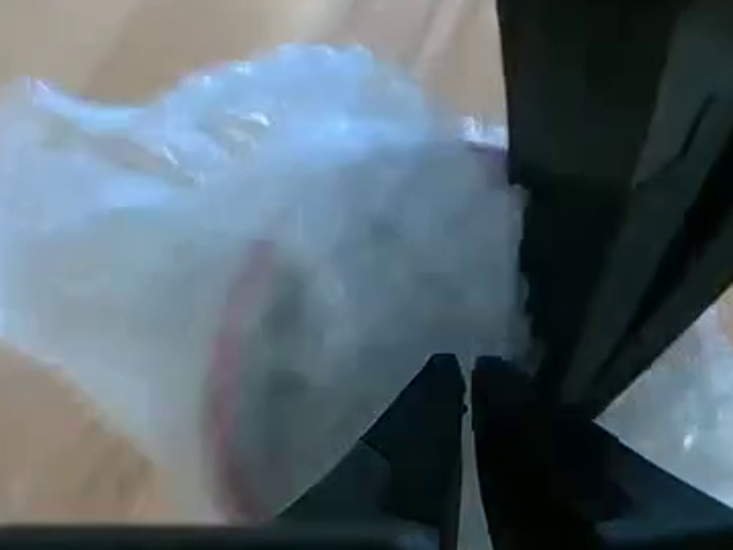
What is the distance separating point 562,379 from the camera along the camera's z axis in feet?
0.32

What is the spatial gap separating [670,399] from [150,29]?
6.19 inches

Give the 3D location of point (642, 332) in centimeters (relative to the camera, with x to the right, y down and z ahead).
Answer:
(3.7, 0.8, 8.6)

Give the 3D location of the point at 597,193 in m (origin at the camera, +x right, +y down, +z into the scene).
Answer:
(0.030, -0.010, 0.083)

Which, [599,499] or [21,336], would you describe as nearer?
[599,499]

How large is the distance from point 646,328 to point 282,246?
0.245 ft

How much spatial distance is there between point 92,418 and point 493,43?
0.16m

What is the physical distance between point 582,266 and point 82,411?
0.412 feet

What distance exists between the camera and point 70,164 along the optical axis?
16.4cm

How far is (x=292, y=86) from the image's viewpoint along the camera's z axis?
0.570 feet

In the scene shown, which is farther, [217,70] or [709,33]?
[217,70]

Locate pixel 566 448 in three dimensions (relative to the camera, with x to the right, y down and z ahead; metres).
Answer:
(0.022, 0.019, 0.071)

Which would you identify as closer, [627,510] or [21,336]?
[627,510]

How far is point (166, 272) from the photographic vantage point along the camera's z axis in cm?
14.9

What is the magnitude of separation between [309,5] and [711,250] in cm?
15.3

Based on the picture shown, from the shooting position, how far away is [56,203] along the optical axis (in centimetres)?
16.0

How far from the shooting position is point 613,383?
9.4 centimetres

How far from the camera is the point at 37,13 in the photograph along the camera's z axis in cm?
17.4

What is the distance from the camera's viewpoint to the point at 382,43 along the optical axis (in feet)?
0.66

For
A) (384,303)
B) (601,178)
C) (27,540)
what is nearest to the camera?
(27,540)

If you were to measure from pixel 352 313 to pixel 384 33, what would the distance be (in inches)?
4.47

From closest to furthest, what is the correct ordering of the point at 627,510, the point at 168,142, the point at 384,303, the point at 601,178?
the point at 627,510 → the point at 601,178 → the point at 384,303 → the point at 168,142

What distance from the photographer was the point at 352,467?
69 millimetres
